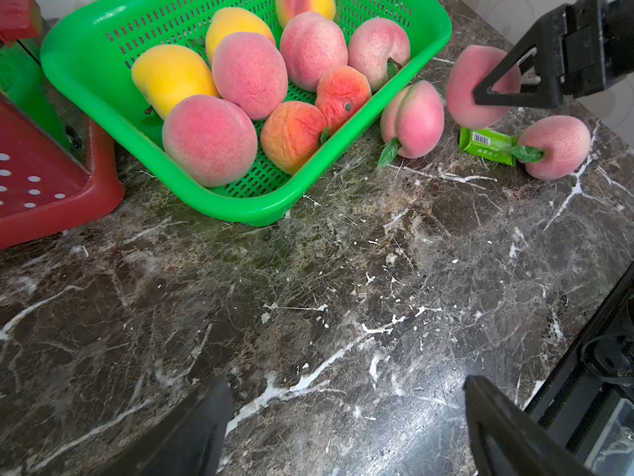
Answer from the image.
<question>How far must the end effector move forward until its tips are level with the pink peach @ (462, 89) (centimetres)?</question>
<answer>26.0 centimetres</answer>
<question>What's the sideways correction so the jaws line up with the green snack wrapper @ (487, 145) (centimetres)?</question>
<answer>19.7 centimetres right</answer>
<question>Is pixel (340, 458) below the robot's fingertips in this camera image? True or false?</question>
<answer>true</answer>
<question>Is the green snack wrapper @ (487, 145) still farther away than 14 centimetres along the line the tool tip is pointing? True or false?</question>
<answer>true</answer>
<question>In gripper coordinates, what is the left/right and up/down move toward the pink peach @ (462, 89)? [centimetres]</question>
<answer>12.6 centimetres right; 9.0 centimetres up</answer>
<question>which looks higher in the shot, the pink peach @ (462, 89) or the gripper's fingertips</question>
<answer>the pink peach @ (462, 89)</answer>
